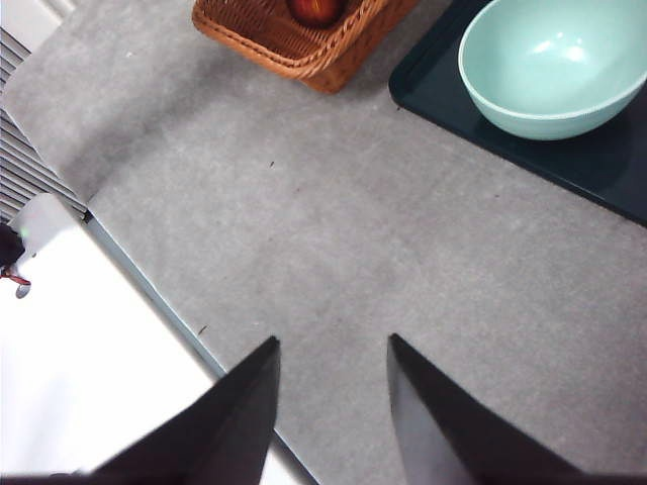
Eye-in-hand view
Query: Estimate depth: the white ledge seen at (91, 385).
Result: 15.3 inches
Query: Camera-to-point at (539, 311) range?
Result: 11.3 inches
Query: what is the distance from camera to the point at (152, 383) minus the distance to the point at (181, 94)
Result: -5.4 inches
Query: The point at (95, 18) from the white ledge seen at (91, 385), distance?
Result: 20.4 inches
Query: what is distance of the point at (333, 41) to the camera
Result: 14.2 inches
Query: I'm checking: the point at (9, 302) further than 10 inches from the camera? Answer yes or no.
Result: yes
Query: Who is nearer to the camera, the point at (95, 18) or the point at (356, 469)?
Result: the point at (356, 469)
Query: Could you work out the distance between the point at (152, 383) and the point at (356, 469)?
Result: 7.1 inches
